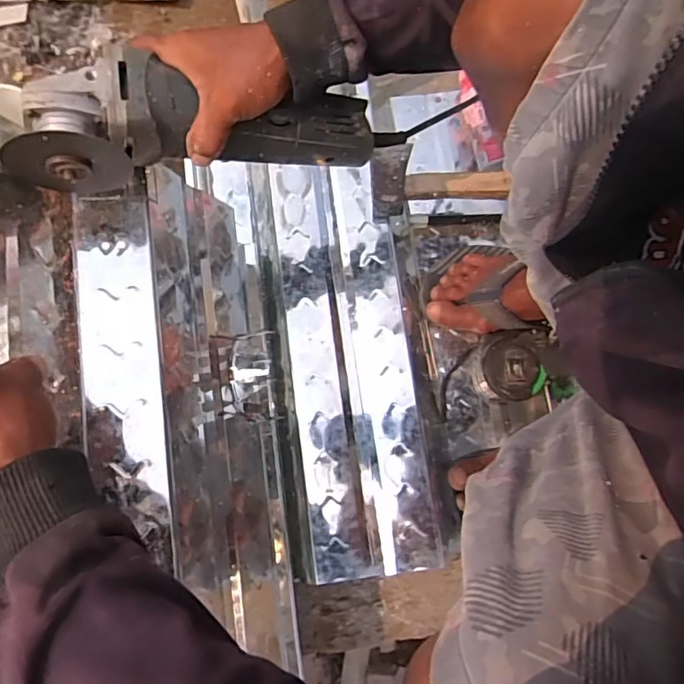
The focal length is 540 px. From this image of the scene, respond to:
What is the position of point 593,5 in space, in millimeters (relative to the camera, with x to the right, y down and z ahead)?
(106, -141, 227)

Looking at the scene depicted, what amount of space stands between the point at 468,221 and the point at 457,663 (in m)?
0.574

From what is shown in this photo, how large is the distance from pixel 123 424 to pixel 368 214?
1.286 feet

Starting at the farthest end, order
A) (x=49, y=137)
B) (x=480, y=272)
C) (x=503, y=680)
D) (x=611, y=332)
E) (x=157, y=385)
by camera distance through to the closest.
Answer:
(x=480, y=272), (x=157, y=385), (x=49, y=137), (x=611, y=332), (x=503, y=680)

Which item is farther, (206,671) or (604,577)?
(604,577)

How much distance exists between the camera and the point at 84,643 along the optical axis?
21.8 cm

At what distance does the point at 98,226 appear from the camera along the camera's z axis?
428 mm

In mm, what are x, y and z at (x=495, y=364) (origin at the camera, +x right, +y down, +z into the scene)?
(176, 26, 623)

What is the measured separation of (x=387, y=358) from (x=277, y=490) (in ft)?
0.654

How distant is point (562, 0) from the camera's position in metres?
0.236

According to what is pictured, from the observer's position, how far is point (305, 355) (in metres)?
0.618

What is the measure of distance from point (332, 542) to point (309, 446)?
4.17 inches

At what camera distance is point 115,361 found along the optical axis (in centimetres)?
40.9

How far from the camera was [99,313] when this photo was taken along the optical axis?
414mm

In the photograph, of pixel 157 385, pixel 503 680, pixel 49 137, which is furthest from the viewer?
pixel 157 385

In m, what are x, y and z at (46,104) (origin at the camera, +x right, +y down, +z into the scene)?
(-0.196, -0.158, 0.359)

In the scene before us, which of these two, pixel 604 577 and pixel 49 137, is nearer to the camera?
pixel 604 577

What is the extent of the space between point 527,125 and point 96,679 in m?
0.323

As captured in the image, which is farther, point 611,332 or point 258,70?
point 258,70

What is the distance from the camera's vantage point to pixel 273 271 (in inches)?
26.25

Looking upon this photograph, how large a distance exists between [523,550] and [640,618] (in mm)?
54

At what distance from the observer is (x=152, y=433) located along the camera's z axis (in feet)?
1.316

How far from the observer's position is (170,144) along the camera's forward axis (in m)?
0.413
